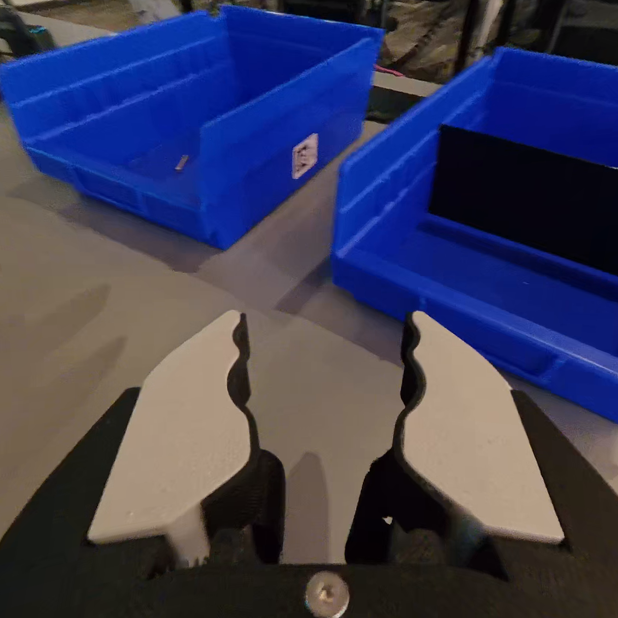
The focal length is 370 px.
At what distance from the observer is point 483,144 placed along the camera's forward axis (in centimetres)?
28.3

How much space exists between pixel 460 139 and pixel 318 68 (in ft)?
0.428

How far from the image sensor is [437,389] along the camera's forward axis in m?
0.088

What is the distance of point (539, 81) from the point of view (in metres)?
0.353

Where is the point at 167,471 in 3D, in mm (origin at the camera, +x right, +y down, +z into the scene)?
(-27, 31, 70)

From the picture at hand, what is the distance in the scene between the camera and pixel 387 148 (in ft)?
0.795

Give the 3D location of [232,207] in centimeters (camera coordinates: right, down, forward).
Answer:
(-5.9, -7.8, 30.5)

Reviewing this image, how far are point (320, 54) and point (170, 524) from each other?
0.497 metres

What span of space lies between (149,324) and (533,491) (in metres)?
0.258

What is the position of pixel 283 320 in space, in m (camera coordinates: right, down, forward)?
(-0.017, 0.010, 0.268)

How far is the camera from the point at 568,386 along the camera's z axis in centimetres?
19.4

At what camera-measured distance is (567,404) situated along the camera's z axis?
0.214 m

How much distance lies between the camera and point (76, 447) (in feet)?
0.247

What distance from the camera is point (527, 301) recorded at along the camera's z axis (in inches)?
10.72

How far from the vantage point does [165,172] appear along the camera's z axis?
41.4 cm

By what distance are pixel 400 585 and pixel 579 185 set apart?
305 mm
